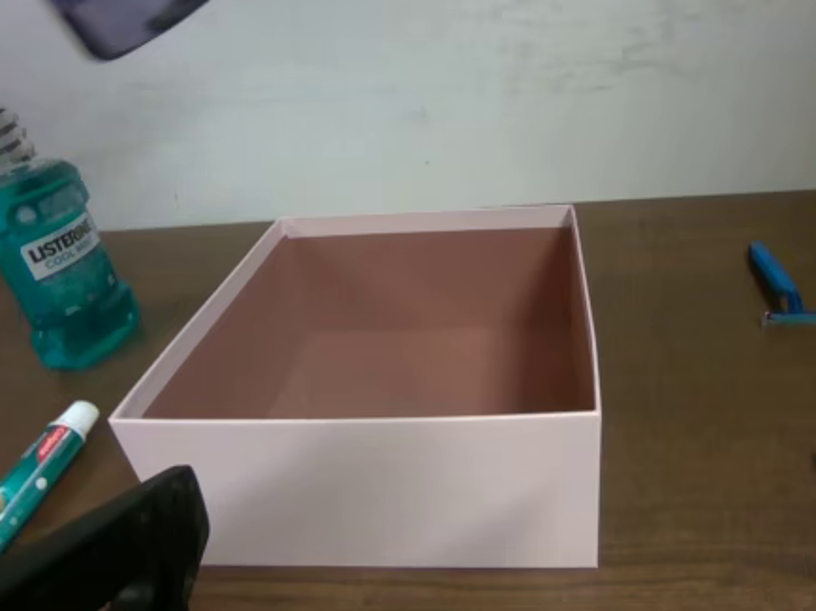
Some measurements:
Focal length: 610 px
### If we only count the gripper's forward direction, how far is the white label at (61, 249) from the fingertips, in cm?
Roughly 29.9 cm.

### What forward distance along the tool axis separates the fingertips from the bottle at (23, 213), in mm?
Roughly 290 mm ahead of the tips.

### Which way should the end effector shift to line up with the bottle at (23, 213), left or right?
From what I can see, left.

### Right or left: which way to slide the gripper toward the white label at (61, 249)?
Going by the photo, left.

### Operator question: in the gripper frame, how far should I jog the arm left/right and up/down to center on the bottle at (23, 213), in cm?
To center the bottle at (23, 213) on the tool axis, the gripper moves 30.1 cm to the left and 5.1 cm down.

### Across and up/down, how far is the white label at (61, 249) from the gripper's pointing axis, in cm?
The gripper should go 29.1 cm to the left and 7.9 cm down.

